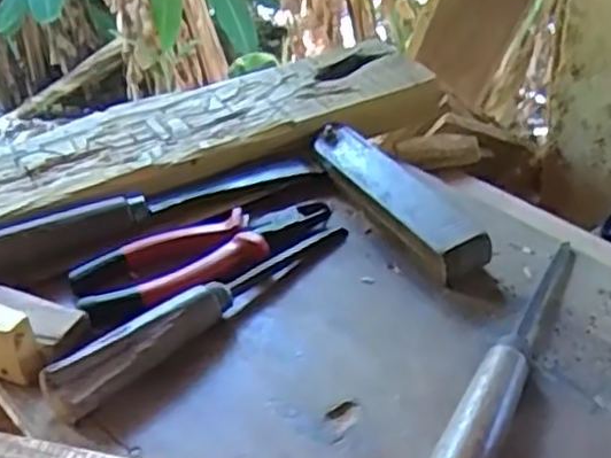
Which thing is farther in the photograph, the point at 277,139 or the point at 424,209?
the point at 277,139

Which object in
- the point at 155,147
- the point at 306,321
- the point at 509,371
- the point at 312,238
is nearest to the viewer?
the point at 509,371

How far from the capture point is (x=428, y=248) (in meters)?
0.531

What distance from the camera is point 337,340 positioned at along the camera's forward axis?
49.4cm

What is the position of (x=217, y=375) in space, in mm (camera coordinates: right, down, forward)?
(-53, 88, 485)

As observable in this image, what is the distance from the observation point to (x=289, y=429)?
1.457ft

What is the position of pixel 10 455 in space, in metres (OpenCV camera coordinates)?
(-0.159, 0.122, 0.432)

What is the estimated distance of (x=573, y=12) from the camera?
2.510 feet

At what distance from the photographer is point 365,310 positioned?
1.691ft

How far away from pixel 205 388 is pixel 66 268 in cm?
14.9

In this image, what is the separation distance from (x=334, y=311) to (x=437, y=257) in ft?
0.262

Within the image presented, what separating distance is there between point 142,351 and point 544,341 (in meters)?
0.238

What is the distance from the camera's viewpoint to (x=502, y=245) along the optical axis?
556mm

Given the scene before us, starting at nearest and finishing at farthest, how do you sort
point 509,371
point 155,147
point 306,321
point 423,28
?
point 509,371 < point 306,321 < point 155,147 < point 423,28

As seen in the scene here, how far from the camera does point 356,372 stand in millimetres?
473

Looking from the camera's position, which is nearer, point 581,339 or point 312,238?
point 581,339

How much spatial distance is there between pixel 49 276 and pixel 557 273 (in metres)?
0.343

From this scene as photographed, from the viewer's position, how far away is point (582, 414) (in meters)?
0.441

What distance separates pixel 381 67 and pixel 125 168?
0.257 meters

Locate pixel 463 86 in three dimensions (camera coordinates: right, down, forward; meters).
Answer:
(0.207, -0.187, 1.062)

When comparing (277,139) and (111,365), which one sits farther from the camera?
(277,139)

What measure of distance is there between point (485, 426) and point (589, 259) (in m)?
0.187

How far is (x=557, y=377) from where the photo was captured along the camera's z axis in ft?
1.516
